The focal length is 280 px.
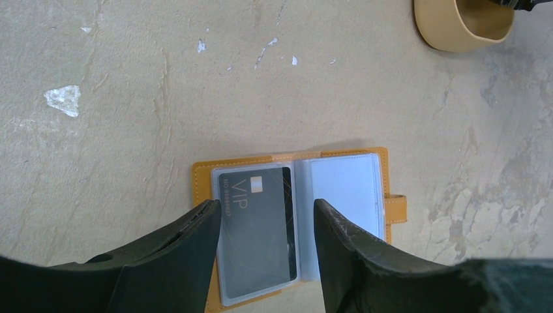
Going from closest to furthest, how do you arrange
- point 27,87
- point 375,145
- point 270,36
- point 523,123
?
point 27,87 < point 270,36 < point 375,145 < point 523,123

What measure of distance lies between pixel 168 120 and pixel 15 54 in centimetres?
8.0

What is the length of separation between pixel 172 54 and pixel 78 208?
0.107m

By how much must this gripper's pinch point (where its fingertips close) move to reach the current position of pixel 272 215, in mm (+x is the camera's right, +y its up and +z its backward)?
(2, -15, -51)

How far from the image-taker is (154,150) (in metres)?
0.174

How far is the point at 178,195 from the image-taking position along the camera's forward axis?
0.181m

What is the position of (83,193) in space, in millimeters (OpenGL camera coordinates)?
(-112, -19, -158)

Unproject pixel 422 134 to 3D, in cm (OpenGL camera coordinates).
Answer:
(14.4, 2.6, -28.4)

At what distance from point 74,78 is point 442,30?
0.295m

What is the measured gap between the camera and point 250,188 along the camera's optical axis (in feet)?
0.628

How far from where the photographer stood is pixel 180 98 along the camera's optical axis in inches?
7.10

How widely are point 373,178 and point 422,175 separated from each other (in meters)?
0.098

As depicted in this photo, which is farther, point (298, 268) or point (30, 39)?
point (298, 268)

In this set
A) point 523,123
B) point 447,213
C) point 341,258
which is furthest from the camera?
point 523,123

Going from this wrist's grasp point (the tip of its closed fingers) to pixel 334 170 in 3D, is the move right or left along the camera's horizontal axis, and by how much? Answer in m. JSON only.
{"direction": "right", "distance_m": 0.048}

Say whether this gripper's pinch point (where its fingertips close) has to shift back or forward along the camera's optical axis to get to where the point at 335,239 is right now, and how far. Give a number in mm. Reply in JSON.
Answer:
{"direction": "back", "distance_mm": 55}

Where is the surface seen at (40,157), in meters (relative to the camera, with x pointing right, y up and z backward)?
(-0.129, 0.001, -0.149)

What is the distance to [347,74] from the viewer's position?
240 millimetres

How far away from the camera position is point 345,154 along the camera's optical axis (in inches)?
9.23

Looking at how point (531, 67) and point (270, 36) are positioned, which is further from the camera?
point (531, 67)

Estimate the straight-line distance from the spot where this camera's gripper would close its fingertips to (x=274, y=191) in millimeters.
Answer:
52

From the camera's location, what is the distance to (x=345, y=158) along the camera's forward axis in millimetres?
215

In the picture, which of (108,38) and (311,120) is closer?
(108,38)

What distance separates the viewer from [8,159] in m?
0.143

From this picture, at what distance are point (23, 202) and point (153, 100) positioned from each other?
0.086 m

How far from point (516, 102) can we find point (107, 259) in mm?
475

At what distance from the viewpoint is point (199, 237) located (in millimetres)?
106
